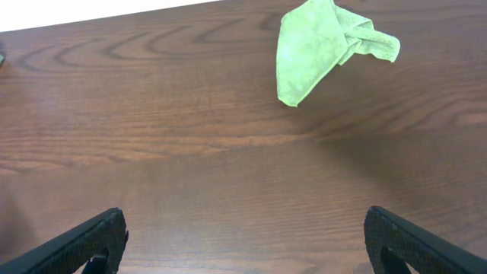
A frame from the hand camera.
shift to point the jaws at the green cloth seen at x=325, y=33:
0.143 m to the right, 0.055 m up
remaining end effector advance to the green cloth seen at x=325, y=33:
0.391 m
